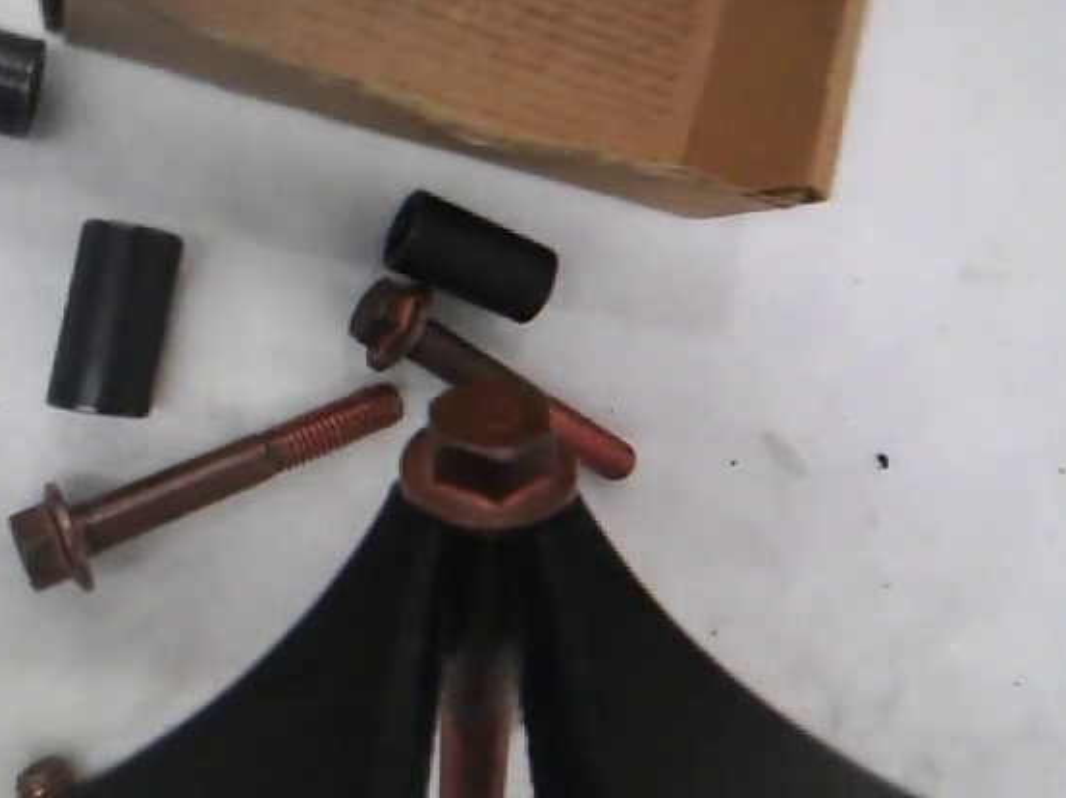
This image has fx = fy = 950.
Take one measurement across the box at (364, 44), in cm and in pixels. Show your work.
Physical size ≈ 15.3 cm
Opposite edges: (79, 44), (856, 44)
Size in pixels = 856 − 79 = 777 px
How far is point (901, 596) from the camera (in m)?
0.25
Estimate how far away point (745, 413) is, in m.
0.24
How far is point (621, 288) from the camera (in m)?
0.22
